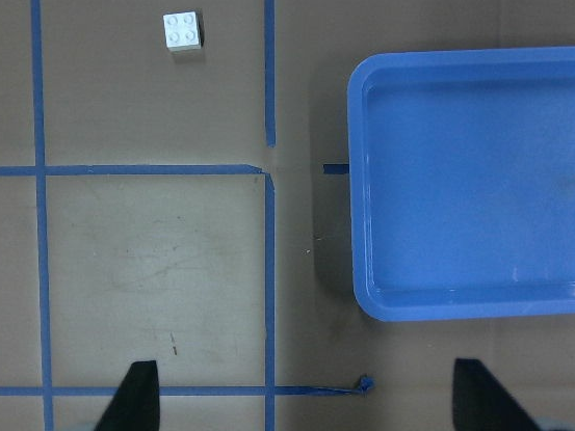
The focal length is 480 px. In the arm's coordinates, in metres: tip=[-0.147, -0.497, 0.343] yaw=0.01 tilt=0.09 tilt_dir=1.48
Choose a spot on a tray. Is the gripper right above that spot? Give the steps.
Tray: at (474, 143)
Spot straight below the gripper: (282, 238)
Error right in the picture ≈ 0.203 m
Error up in the picture ≈ 0.097 m
Picture right, in the arm's axes = (cos(yaw), sin(yaw)) = (cos(0.01), sin(0.01)) = (1.000, 0.010)
Picture up, in the arm's axes = (-sin(yaw), cos(yaw)) = (-0.010, 1.000)
Move = error right · picture right + error up · picture up = 0.203 · (1.000, 0.010) + 0.097 · (-0.010, 1.000) = (0.202, 0.099) m
Goal = tip + move = (-0.147, -0.497) + (0.202, 0.099) = (0.055, -0.398) m
Distance to move = √(0.202² + 0.099²) = 0.225 m
Lined up (within 0.02 m)? 0.225 ≥ 0.02, so no
